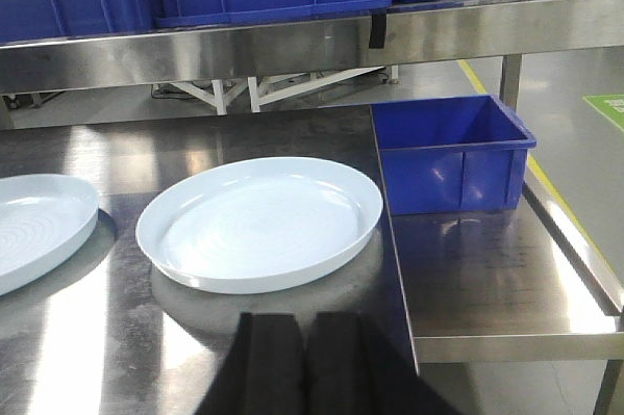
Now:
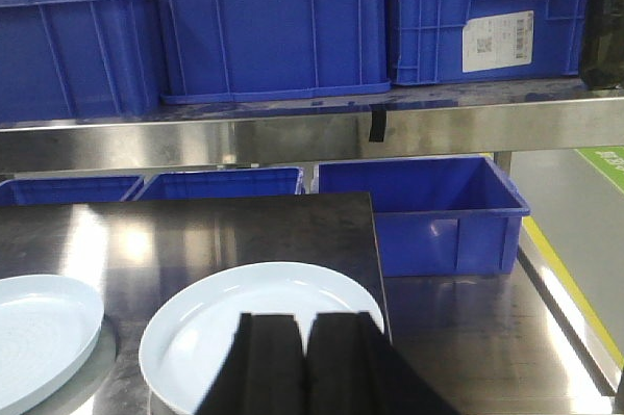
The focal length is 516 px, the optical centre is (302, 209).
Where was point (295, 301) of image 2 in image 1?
[294, 194]
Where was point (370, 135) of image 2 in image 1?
[370, 41]
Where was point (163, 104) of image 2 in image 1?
[156, 25]
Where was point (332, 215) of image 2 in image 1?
[332, 124]
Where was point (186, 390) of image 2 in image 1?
[186, 265]
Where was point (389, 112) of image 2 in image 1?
[389, 15]
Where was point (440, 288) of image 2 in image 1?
[445, 225]
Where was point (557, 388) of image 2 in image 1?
[561, 310]
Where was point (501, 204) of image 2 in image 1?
[507, 137]
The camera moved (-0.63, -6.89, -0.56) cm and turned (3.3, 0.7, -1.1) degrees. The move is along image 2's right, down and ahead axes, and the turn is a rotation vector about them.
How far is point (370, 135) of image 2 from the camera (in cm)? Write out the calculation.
Match in image 1: (370, 41)
Lens distortion: small
Corrected for the turn = (370, 41) rotated by (-3.3, -0.7, 1.1) degrees = (365, 75)
Parallax in y = 75 - 135 = -60 px
Pixels from centre = 75 - 209 = -134 px
Depth = (focal length * move down - pixels from centre * move ahead) / parallax = (516 * (-6.89) - (-134) * (-0.56)) / (-60) = (-3555.24 - 75.04) / (-60) = -3630.28 / (-60) = 60.5 cm
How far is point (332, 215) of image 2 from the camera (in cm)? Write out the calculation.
Match in image 1: (332, 124)
Lens distortion: small
Corrected for the turn = (332, 124) rotated by (-3.3, -0.7, 1.1) degrees = (327, 155)
Parallax in y = 155 - 215 = -60 px
Pixels from centre = 155 - 209 = -54 px
Depth = (focal length * move down - pixels from centre * move ahead) / parallax = (516 * (-6.89) - (-54) * (-0.56)) / (-60) = (-3555.24 - 30.24) / (-60) = -3585.48 / (-60) = 59.8 cm
